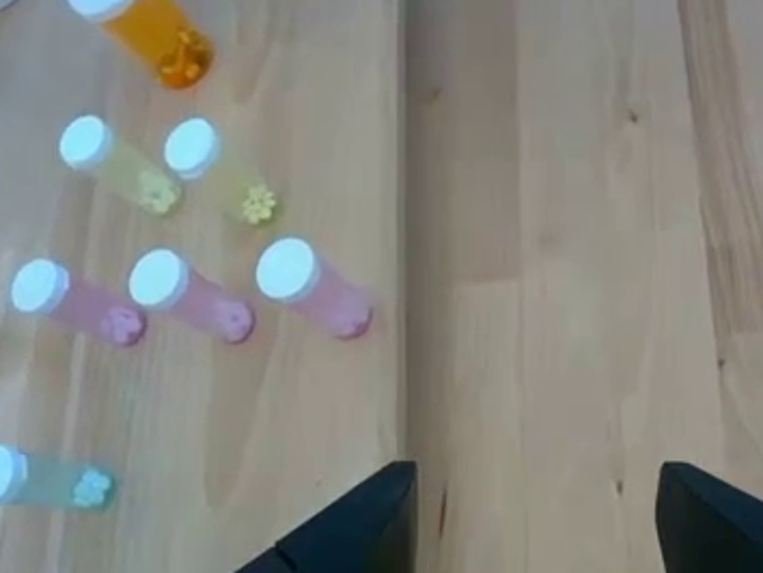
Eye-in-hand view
A gripper heading camera-right to come level with the pink bottle at (171, 289) halts here. Which error is this, stopped short or overshot?
a) overshot b) stopped short
Answer: a
If the left half of the photo were blacked out, could you still see the pink bottle at (171, 289)?
a) yes b) no
Answer: b
